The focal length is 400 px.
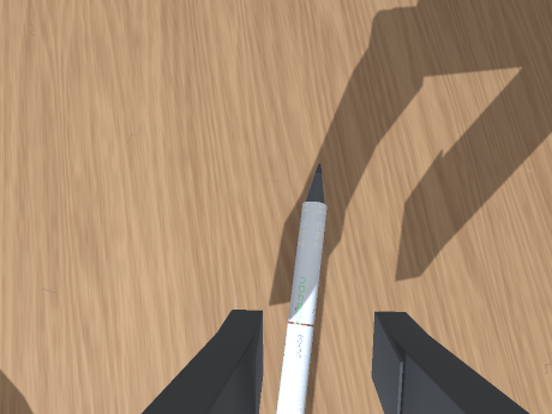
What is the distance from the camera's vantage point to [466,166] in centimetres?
18.3

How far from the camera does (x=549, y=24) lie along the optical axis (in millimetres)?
211

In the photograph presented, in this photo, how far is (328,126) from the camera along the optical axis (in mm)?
177

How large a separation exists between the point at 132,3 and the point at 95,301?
5.08 inches

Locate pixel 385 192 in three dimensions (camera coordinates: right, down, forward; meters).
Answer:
(0.048, -0.006, 0.174)

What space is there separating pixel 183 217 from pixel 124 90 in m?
0.060

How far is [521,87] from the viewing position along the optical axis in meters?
0.198

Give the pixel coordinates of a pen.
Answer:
(298, 347)

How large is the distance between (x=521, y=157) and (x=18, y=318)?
0.222 meters

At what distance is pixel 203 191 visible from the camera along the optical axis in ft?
0.532

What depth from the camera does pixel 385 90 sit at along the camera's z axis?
0.612 ft

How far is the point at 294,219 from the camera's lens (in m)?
0.165

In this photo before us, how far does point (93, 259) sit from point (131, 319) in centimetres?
2.7

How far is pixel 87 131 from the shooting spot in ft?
0.529

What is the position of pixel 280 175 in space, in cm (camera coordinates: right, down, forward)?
(0.2, -1.3, 16.8)
